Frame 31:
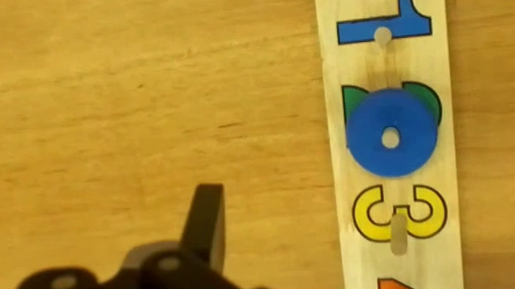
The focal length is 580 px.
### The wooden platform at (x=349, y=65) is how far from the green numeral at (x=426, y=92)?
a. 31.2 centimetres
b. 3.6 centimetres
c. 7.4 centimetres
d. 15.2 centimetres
b. 3.6 centimetres

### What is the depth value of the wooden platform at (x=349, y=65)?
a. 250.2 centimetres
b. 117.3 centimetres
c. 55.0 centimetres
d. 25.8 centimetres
d. 25.8 centimetres

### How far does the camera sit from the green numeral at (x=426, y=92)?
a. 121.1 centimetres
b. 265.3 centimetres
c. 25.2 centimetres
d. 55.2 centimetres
c. 25.2 centimetres

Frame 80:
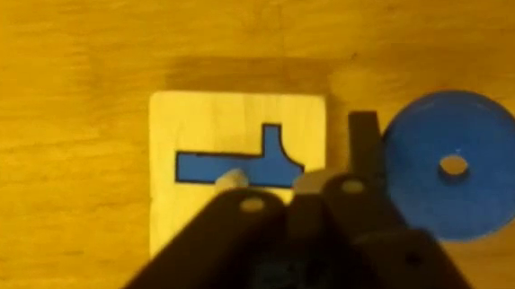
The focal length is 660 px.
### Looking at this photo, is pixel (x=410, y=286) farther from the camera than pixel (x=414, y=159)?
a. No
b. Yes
a. No

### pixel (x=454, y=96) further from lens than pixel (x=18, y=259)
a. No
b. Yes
a. No

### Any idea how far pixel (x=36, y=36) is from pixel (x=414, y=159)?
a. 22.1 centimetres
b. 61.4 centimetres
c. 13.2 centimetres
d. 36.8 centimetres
c. 13.2 centimetres

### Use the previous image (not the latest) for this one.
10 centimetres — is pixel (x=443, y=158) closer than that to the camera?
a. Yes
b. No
b. No

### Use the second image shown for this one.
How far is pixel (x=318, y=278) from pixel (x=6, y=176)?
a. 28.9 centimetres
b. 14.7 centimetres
b. 14.7 centimetres

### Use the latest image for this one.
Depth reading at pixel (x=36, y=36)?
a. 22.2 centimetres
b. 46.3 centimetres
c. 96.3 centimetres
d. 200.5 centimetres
a. 22.2 centimetres

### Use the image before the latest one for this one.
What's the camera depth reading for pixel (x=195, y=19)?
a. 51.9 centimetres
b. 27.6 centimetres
b. 27.6 centimetres

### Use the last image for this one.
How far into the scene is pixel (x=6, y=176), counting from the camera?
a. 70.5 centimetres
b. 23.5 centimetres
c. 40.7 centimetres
b. 23.5 centimetres

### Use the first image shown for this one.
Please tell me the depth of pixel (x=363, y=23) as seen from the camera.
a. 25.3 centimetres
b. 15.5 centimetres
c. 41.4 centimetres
a. 25.3 centimetres

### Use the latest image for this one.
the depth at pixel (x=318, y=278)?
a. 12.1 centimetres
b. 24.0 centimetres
a. 12.1 centimetres

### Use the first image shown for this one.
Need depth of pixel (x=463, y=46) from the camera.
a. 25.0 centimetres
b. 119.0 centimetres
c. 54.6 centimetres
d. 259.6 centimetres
a. 25.0 centimetres

